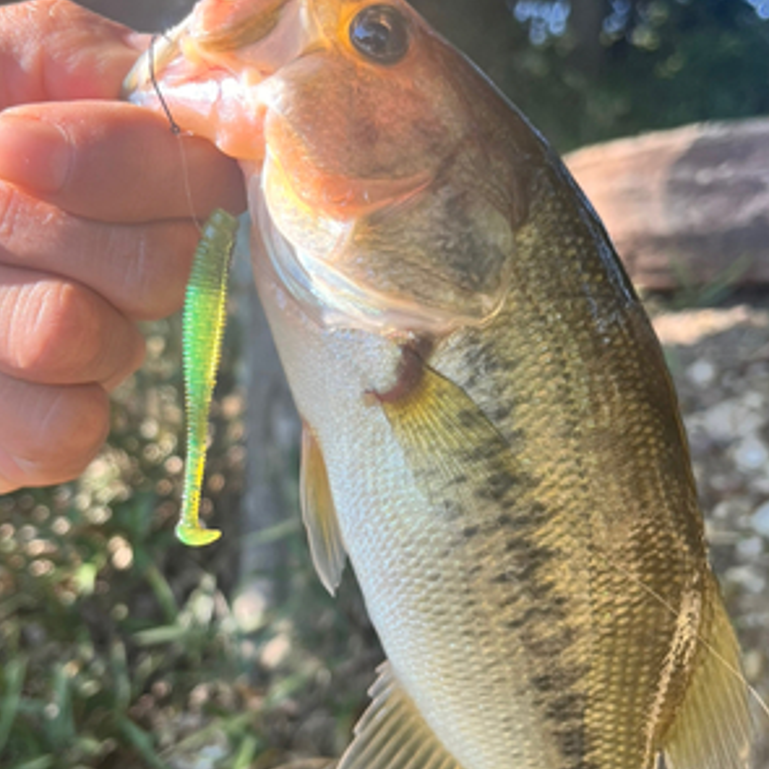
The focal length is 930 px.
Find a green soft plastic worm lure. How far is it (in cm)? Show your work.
Pixel: (204, 361)
Opposite edges: (188, 546), (215, 212)
Size in the image = √((215 − 188)² + (546 − 212)²) = 335 px
True size ≈ 6.8 cm
Distance = focal length × true size ÷ size in the image = 930 × 6.8 ÷ 335 = 18.9 cm
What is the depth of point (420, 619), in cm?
22.6
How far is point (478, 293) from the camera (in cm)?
21.3
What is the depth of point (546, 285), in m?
0.21
